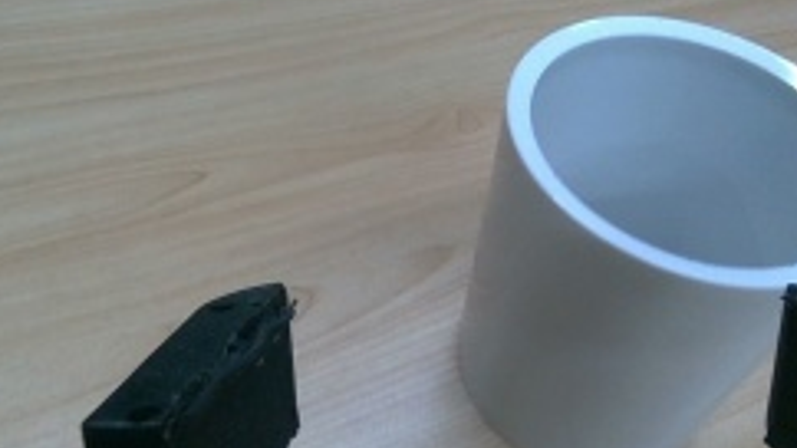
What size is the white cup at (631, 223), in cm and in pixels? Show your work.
Physical span ≈ 12.2 cm
Edge pixels: (472, 394), (784, 60)
Span in the image = √((784 - 472)² + (394 - 60)²) = 457 px
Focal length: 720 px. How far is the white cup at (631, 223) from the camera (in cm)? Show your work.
Distance = focal length · physical span / span in the image = 720 · 12.2 / 457 = 19.2 cm
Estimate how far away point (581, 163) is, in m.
0.21
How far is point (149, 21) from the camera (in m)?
0.30
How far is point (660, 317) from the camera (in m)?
0.14
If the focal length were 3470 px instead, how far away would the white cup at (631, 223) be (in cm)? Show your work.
Distance = focal length · physical span / span in the image = 3470 · 12.2 / 457 = 92.6 cm
